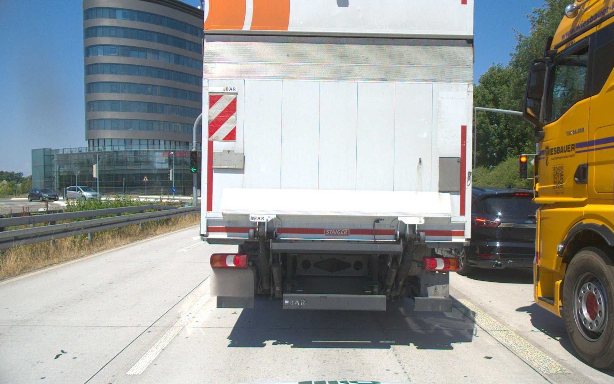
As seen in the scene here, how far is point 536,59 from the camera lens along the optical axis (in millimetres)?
5634

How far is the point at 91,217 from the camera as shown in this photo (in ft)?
45.7

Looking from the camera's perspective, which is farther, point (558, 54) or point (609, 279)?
point (558, 54)

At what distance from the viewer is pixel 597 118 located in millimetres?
4813

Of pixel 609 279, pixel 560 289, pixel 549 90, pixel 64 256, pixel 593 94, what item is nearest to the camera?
pixel 609 279

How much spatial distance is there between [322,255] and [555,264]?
8.16 feet

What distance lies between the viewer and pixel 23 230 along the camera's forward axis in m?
12.1

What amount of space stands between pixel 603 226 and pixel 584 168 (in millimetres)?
602

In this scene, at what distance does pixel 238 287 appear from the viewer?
16.4 feet

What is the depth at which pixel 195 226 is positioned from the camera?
69.8 ft

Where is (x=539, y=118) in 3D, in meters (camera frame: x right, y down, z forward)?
(2.52, -0.74, 5.72)

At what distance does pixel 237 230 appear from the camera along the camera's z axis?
15.6 feet

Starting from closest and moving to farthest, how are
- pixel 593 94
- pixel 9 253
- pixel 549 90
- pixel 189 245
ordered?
1. pixel 593 94
2. pixel 549 90
3. pixel 9 253
4. pixel 189 245

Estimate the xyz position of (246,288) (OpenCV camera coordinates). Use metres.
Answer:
(-0.64, 0.92, 5.01)

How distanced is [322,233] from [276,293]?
34.5 inches

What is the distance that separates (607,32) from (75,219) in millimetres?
12048

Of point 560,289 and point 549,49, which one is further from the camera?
point 549,49

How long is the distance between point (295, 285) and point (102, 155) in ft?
157

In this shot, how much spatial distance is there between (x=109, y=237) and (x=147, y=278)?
630 centimetres

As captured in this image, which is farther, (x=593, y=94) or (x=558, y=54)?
(x=558, y=54)

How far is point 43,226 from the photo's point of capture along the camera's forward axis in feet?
41.4

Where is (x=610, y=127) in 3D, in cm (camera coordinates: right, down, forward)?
(267, -52, 462)

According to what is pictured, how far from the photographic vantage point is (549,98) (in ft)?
19.2
